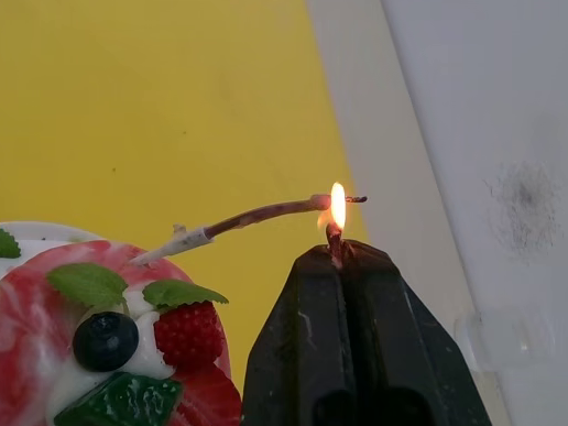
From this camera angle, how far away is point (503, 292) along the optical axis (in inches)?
23.08

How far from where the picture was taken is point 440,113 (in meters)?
0.685

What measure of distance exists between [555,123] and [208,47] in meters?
0.500

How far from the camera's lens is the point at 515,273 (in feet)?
1.906

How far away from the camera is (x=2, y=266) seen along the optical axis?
15.0 cm

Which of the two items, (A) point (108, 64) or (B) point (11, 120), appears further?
(A) point (108, 64)

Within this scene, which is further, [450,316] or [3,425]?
[450,316]

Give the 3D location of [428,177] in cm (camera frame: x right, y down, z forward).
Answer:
(21.4, -5.1, 63.4)

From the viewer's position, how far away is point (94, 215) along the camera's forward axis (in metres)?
0.204

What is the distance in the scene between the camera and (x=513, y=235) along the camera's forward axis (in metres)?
0.590

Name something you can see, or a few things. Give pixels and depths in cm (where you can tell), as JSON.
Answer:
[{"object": "short burning match", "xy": [334, 238], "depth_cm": 9.7}, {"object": "flame", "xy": [336, 206]}]

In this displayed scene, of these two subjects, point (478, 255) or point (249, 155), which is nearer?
point (249, 155)

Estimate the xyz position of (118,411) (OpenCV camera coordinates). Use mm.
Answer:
(-38, 45, 99)

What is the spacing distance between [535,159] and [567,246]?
4.95 inches

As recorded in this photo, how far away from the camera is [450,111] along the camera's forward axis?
2.214 feet

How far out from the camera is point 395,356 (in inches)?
2.41

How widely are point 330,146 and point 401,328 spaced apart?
347 millimetres
